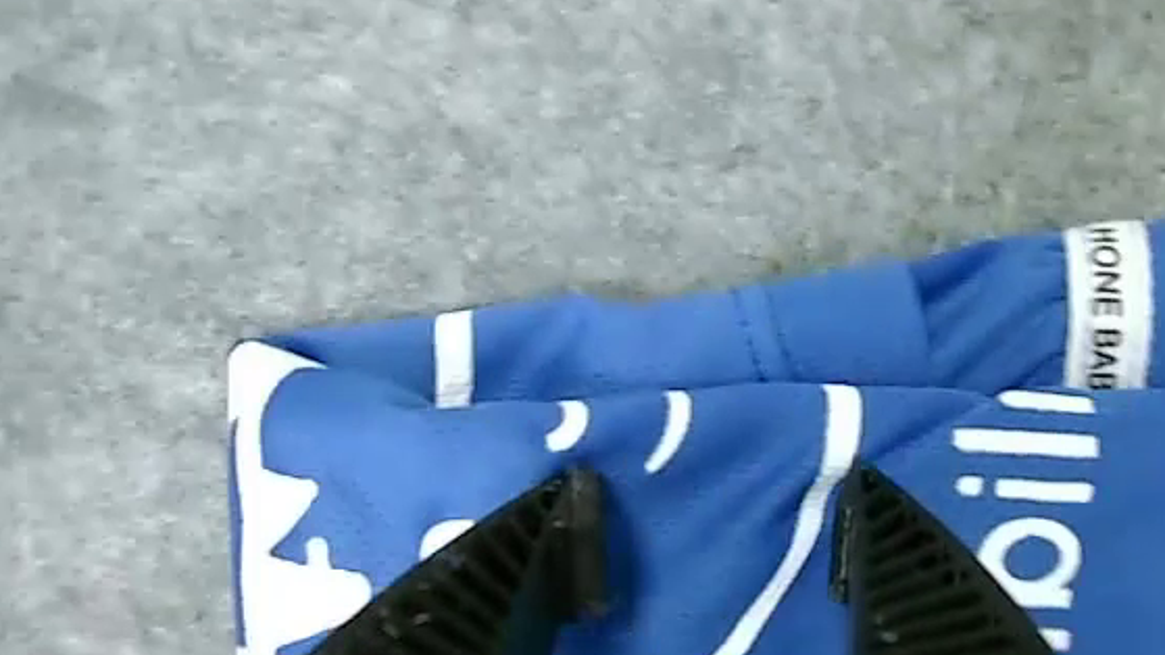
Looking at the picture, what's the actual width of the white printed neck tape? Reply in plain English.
The width across the white printed neck tape works out to 0.012 meters.
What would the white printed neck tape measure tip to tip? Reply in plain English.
The estimate for the length of the white printed neck tape is 0.023 meters.
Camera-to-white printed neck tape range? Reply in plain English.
Looking through the camera, the white printed neck tape is about 0.133 meters away.
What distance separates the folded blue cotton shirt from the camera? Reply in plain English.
Seen from the camera, the folded blue cotton shirt lies at a depth of 0.128 meters.
